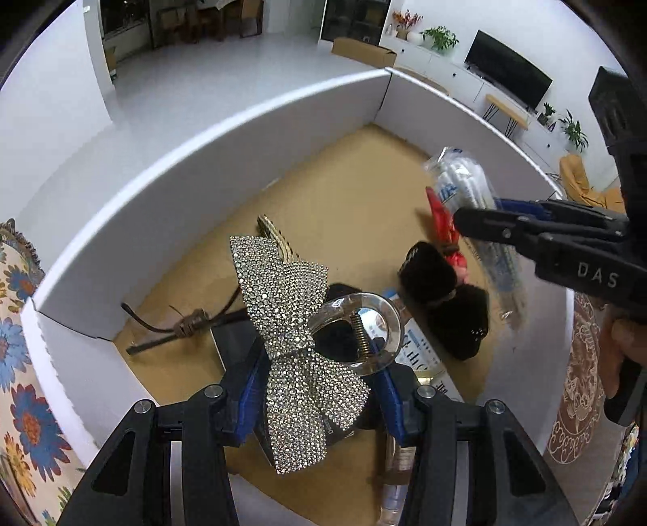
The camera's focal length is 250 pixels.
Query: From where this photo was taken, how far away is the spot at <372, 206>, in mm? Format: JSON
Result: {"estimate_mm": 262}
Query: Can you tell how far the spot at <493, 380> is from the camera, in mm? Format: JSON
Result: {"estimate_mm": 204}
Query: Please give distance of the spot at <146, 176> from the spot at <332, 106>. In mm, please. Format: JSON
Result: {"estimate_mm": 210}
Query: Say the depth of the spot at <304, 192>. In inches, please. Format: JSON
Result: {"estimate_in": 10.1}
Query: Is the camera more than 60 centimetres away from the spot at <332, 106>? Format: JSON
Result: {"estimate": false}
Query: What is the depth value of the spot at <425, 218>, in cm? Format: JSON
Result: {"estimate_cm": 26.7}
